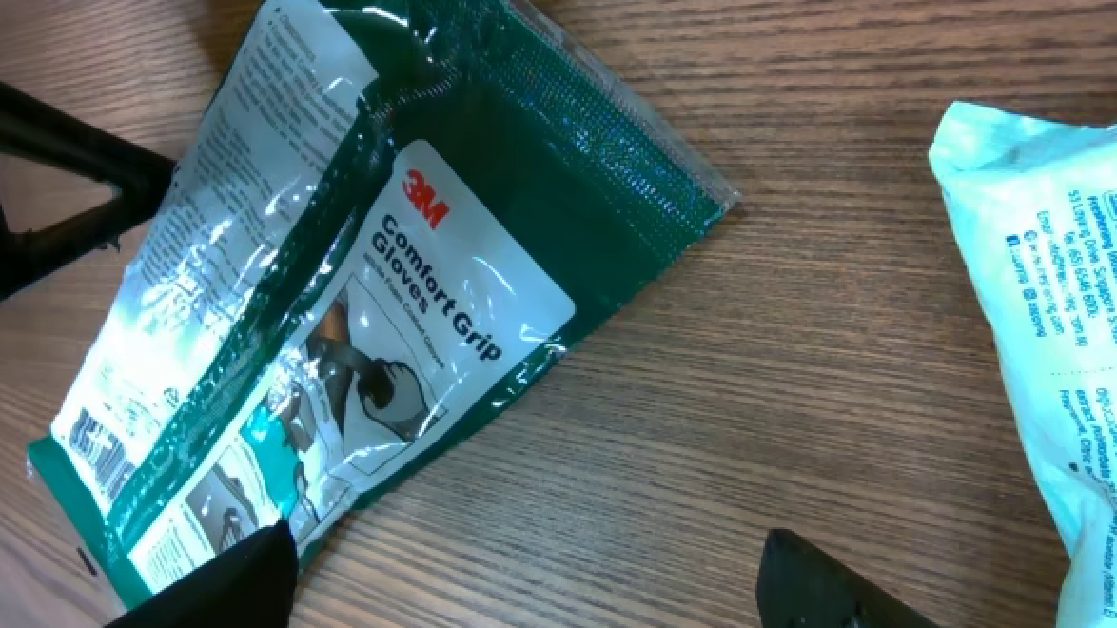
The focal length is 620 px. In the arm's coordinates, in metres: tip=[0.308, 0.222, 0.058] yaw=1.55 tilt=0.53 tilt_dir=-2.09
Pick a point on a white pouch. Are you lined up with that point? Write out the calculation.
White pouch: at (1066, 276)
Going straight down, the gripper lands at: (653, 425)
Gap right in the image ≈ 0.070 m
Gap up in the image ≈ 0.042 m
Image right, in the arm's axes = (cos(yaw), sin(yaw)) = (cos(1.55), sin(1.55)) = (0.021, 1.000)
Image up, in the arm's axes = (-sin(yaw), cos(yaw)) = (-1.000, 0.021)
Move = gap right × image right + gap up × image up = 0.070 × (0.021, 1.000) + 0.042 × (-1.000, 0.021) = (-0.041, 0.071) m
Target = tip + move = (0.308, 0.222) + (-0.041, 0.071) = (0.267, 0.293) m
Length of the move = √((-0.041)² + 0.071²) = 0.082 m
Lined up (within 0.02 m)? 0.082 ≥ 0.02, so no
